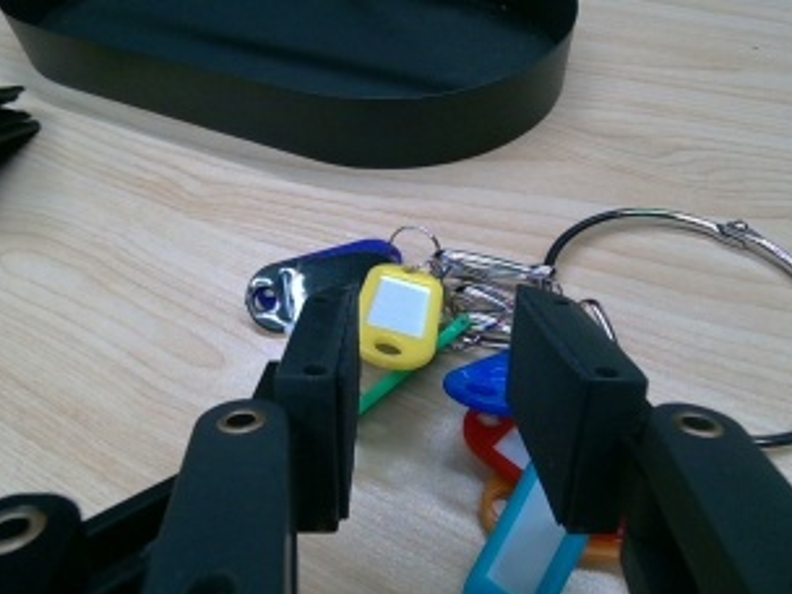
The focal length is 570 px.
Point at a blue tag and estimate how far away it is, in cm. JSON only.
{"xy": [472, 384], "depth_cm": 12.8}
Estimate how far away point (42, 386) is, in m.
0.16
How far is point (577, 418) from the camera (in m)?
0.07
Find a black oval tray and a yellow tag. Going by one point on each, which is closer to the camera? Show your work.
Black oval tray: pixel (342, 61), depth ≈ 27.4 cm
Yellow tag: pixel (399, 293), depth ≈ 15.0 cm
Comparison: 15.0 < 27.4
Answer: yellow tag
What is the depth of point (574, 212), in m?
0.20
